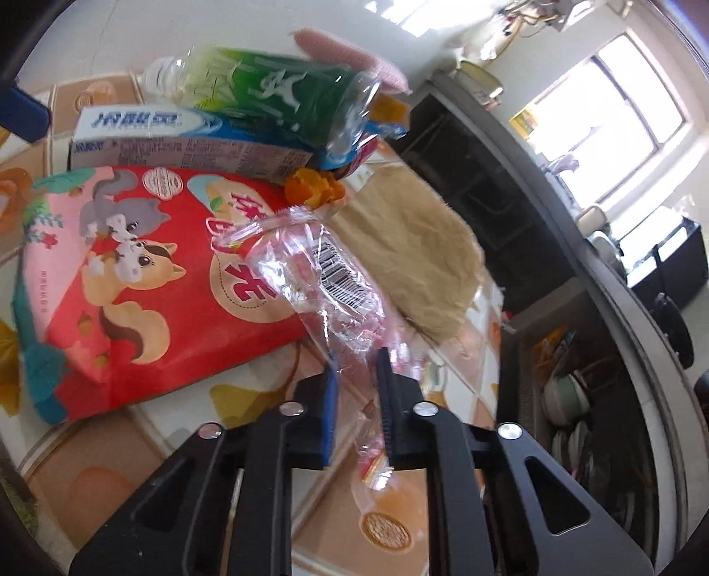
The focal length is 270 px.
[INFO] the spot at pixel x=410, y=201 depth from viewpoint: 237 millimeters
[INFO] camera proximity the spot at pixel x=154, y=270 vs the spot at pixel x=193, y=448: the spot at pixel x=193, y=448
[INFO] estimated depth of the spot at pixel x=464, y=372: 262 millimeters
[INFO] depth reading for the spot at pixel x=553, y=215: 891 millimeters
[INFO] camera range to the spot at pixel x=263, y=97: 149 millimeters
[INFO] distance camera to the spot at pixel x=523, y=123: 1180 millimeters
